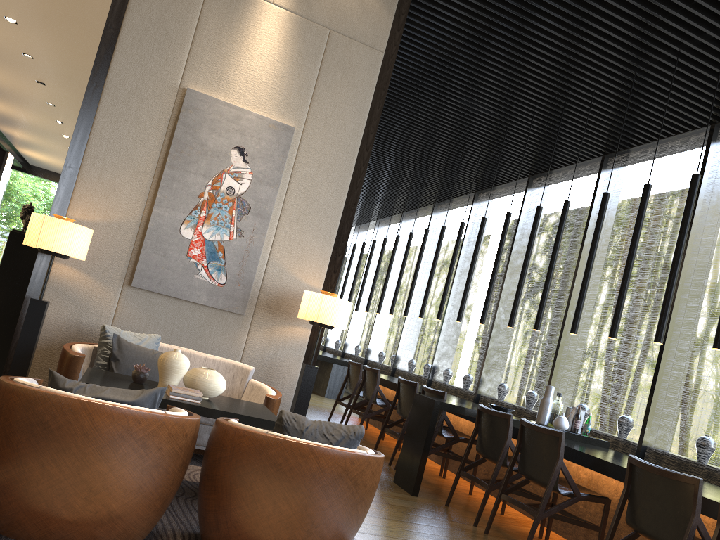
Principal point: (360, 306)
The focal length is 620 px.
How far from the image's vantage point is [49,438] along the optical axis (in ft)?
7.13

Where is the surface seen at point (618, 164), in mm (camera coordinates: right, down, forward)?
(3098, -1702, 7463)

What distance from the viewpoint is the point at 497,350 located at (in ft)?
28.6

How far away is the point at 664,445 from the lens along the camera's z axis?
232 inches

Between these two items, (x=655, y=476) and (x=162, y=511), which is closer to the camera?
(x=162, y=511)

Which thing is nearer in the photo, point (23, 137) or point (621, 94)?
point (621, 94)

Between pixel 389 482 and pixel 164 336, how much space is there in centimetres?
216

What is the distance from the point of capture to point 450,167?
932 centimetres

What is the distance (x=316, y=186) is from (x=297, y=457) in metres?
2.90

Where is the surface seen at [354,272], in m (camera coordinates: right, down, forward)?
(-0.15, -0.84, 15.22)

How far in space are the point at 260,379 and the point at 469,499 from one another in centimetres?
206

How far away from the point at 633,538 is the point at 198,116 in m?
3.95

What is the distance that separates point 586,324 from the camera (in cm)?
738

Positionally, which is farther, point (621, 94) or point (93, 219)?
point (621, 94)

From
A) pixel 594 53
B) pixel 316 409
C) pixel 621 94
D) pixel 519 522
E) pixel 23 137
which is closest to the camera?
pixel 519 522

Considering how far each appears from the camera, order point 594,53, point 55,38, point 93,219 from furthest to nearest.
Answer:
1. point 55,38
2. point 594,53
3. point 93,219

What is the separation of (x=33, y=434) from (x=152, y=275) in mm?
2425

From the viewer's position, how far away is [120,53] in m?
4.41

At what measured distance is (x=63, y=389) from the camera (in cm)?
227

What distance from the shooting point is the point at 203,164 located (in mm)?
4586

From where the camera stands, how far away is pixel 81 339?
438 cm

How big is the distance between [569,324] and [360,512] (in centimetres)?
527

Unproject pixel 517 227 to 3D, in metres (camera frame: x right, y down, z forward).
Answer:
(2.22, -1.12, 8.76)
